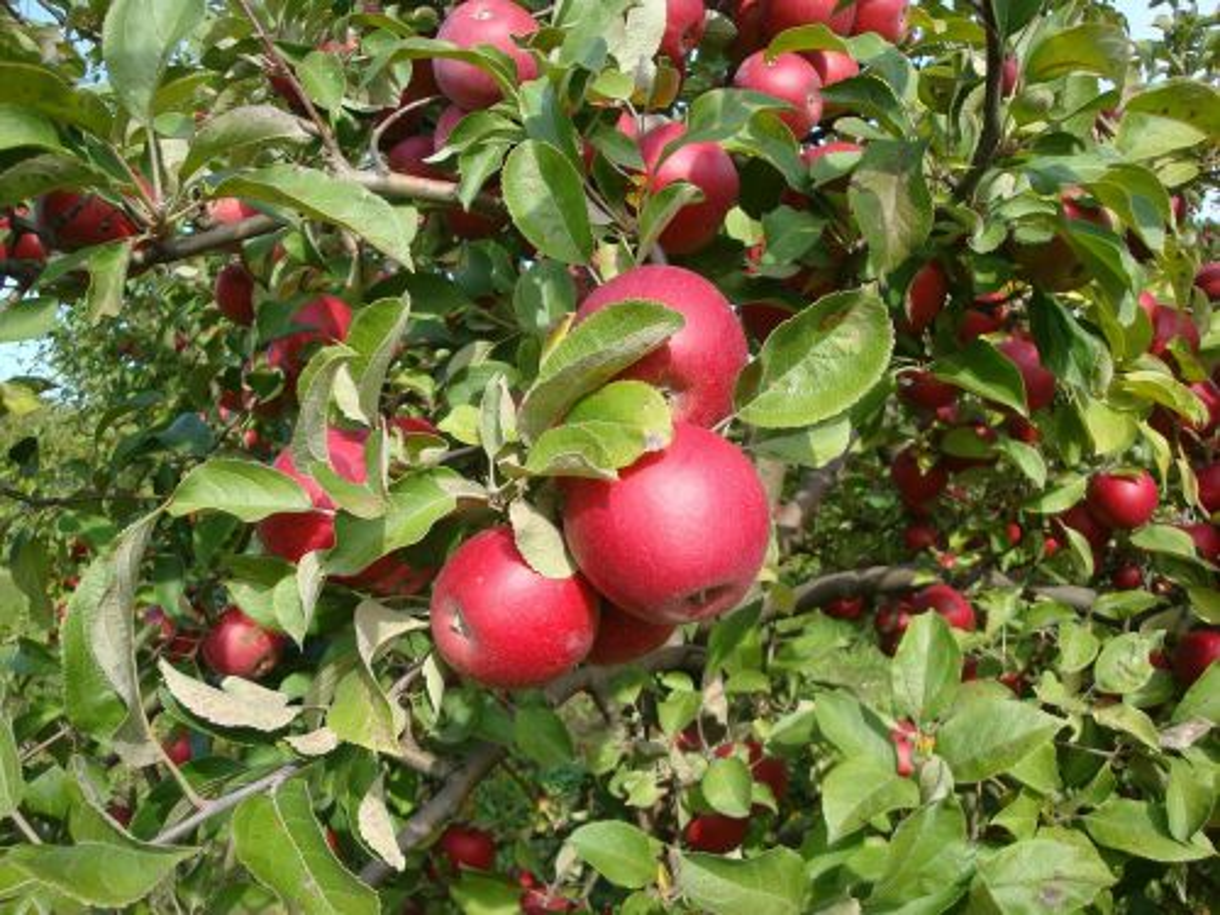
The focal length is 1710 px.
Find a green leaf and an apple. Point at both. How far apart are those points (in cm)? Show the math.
Green leaf: pixel (328, 203), depth ~ 69.4 cm
Apple: pixel (672, 530), depth ~ 63.6 cm
Difference in the image plane ~ 19.0 cm
Depth difference = 69.4 - 63.6 = 5.8 cm
Total distance = sqrt(difference in the image plane**2 + depth difference**2) = sqrt(19.0**2 + 5.8**2) = 19.9 cm
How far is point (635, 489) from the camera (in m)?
0.64
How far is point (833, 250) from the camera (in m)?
0.85
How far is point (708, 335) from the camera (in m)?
0.68
